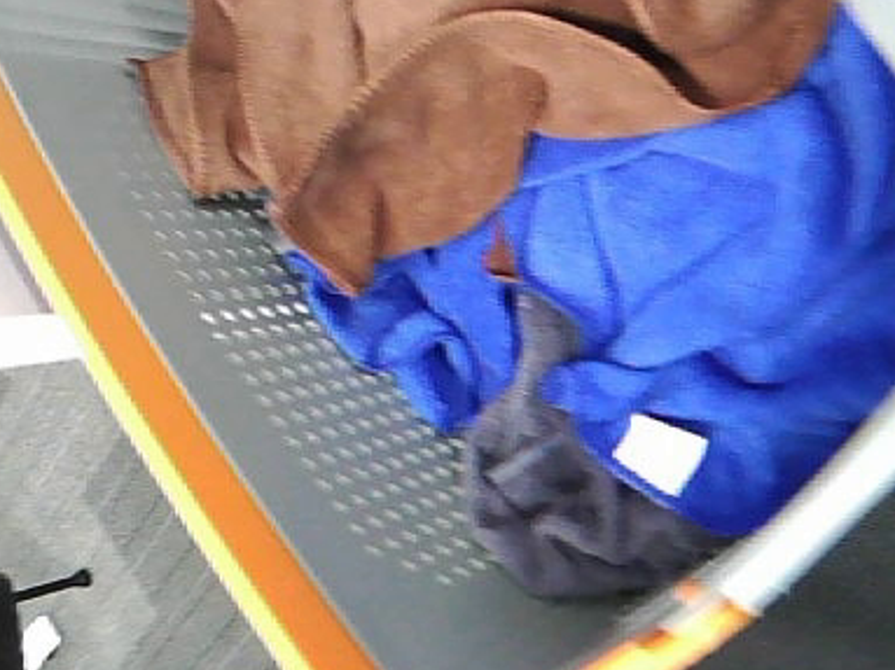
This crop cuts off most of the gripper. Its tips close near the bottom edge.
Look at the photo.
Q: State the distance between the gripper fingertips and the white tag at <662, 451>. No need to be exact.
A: 11 inches
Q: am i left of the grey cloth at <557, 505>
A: yes
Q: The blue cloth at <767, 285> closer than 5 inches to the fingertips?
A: no
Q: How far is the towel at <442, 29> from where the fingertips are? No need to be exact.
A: 12 inches
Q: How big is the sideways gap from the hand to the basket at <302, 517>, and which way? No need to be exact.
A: 2 inches to the left
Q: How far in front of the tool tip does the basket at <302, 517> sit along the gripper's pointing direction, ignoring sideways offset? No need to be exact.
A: 10 inches
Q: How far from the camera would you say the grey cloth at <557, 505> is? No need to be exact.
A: 17 inches
